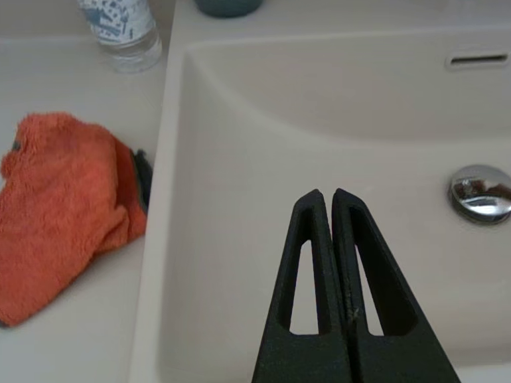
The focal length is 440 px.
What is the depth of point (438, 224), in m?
0.428
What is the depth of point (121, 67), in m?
0.468
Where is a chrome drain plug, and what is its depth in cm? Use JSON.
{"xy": [483, 192], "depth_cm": 43.9}
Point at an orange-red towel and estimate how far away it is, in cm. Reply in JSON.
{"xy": [54, 211], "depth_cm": 31.0}
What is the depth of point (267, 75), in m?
0.438
